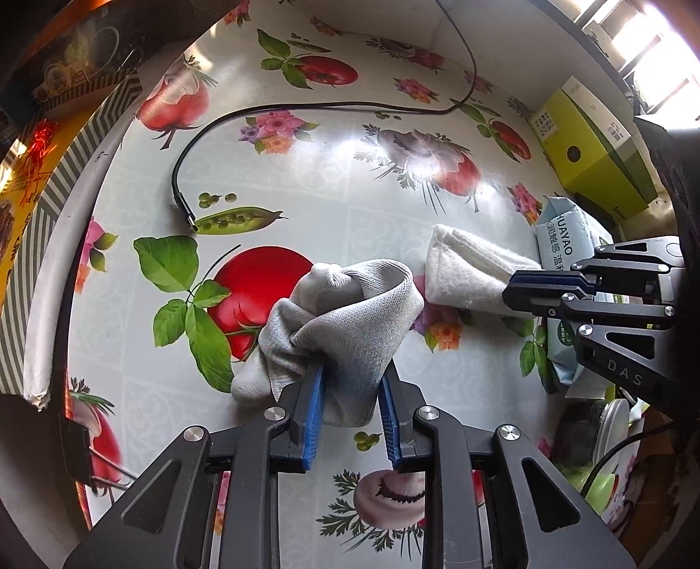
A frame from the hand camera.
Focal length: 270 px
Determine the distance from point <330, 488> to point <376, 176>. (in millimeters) 206
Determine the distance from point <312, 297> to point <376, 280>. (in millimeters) 26
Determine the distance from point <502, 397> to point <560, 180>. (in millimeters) 330
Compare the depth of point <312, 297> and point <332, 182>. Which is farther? point <332, 182>
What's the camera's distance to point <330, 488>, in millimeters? 123
